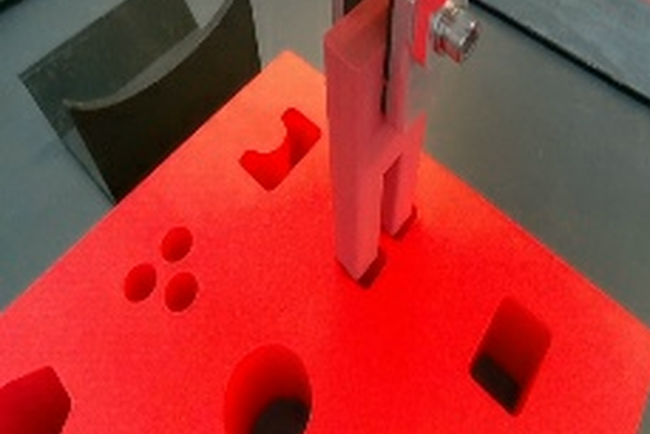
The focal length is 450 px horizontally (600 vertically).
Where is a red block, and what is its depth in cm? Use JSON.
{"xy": [509, 373], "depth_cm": 21.9}
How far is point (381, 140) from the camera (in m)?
0.158
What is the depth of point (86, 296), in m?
0.197
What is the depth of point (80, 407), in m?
0.175
